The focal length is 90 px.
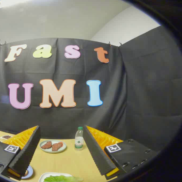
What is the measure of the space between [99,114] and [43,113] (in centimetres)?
58.1

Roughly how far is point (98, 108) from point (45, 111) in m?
0.558

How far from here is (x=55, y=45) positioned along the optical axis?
2.962 feet

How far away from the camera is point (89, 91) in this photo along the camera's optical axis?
3.081 feet

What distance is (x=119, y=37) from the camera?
49.25 inches

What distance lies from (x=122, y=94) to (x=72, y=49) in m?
0.883

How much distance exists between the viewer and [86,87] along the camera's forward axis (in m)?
0.935

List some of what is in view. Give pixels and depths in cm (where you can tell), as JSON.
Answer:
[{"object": "small blue-rimmed dish", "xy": [29, 172]}, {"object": "pale plate", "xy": [53, 150], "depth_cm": 42.6}, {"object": "clear water bottle", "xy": [79, 139]}, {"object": "white tray", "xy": [45, 175]}, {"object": "leafy greens", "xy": [62, 179]}, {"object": "small flat card", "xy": [5, 138], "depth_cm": 32.4}]

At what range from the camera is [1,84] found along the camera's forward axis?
22.34 inches

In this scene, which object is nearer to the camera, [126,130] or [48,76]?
[48,76]

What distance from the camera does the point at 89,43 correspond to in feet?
3.571

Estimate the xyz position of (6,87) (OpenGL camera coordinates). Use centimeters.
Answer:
(-86.7, 5.5, -59.7)

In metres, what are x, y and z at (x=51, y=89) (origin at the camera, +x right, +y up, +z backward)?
(-0.381, 0.016, -0.782)

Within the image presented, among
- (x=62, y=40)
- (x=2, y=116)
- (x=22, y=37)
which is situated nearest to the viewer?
(x=2, y=116)

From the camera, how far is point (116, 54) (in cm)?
117.5

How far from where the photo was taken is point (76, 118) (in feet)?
2.724

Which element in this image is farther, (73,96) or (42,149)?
(73,96)

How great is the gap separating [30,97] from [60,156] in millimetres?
663
